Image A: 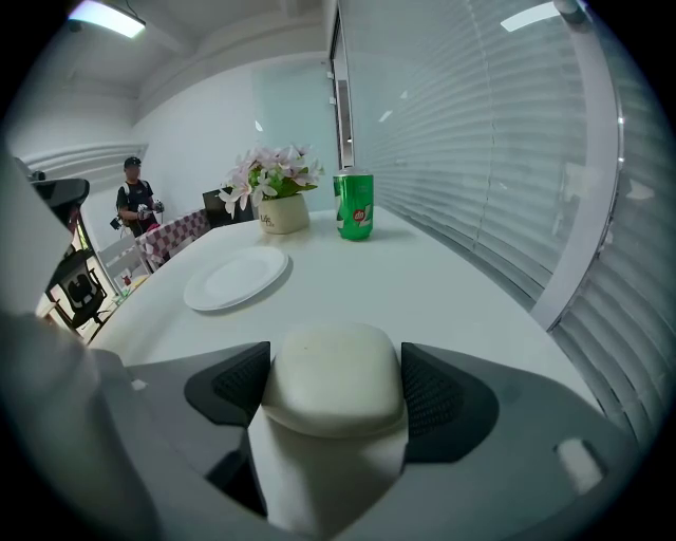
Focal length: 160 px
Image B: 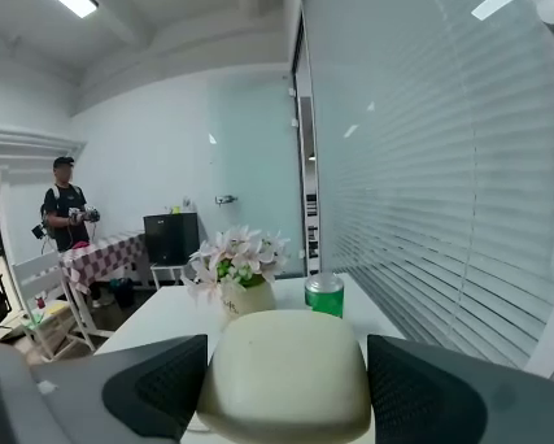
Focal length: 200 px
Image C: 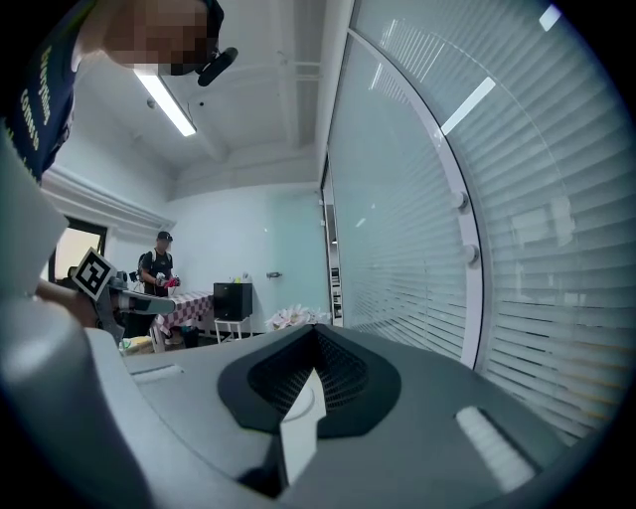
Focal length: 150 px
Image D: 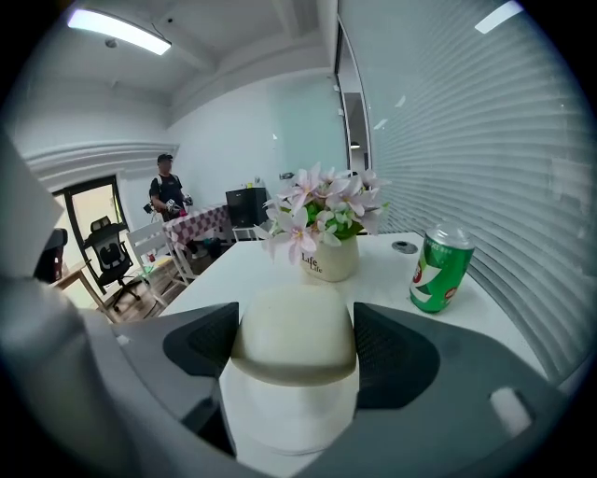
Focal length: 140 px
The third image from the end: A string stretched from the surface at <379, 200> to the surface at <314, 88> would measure 85.7 cm.
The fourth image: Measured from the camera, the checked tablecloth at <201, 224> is 139.8 cm away.
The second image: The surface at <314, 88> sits 97.7 cm from the camera.
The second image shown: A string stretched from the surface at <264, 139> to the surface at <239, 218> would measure 88.0 cm.
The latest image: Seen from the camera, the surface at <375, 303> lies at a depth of 18.6 cm.
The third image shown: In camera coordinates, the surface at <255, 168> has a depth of 249.4 cm.
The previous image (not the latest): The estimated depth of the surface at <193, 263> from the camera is 209.7 cm.
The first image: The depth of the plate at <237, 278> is 20.0 cm.
